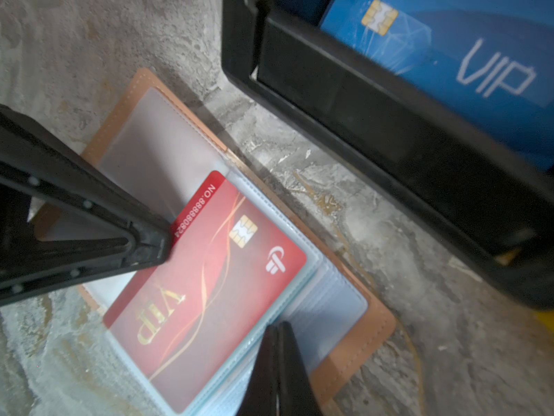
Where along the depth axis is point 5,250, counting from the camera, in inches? Maybe 3.6 in.
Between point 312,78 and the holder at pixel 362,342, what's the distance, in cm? Close to 9.4 cm.
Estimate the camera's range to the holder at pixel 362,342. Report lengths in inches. It's roughly 3.7 in from the lens.
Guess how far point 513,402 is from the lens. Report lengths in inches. Point 513,402 sits about 3.4 in away.
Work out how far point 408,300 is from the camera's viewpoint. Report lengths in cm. Point 408,300 sits about 9.5 cm away.
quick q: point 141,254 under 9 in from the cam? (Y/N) Y
